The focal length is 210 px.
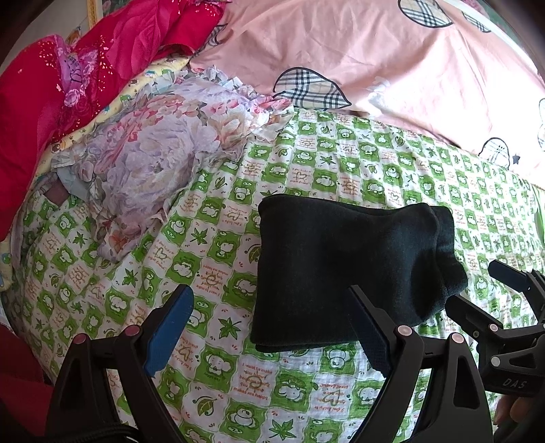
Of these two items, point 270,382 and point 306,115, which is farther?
point 306,115

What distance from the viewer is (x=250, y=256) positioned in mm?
261

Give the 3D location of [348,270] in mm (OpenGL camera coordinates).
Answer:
(73, -38, -179)

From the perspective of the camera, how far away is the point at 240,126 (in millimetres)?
374

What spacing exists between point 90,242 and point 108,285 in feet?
0.395

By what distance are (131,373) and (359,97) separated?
0.496 m

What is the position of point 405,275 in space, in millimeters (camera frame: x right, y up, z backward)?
(136, -45, -173)

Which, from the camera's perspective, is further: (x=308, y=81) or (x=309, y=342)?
(x=308, y=81)

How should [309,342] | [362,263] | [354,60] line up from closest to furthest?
1. [309,342]
2. [362,263]
3. [354,60]

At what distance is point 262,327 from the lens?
0.523ft

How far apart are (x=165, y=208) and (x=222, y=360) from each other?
8.59 inches

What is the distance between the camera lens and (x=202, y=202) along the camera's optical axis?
311 millimetres

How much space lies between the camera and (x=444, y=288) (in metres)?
0.150

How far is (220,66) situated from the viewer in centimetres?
40.7

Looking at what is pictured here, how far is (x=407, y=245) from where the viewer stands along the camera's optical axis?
18.3 centimetres

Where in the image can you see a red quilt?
(68, 75)

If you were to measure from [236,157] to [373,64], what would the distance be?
35.2cm

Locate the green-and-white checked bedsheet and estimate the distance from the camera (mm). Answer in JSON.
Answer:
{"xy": [211, 266], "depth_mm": 256}

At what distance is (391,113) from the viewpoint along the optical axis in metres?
0.349
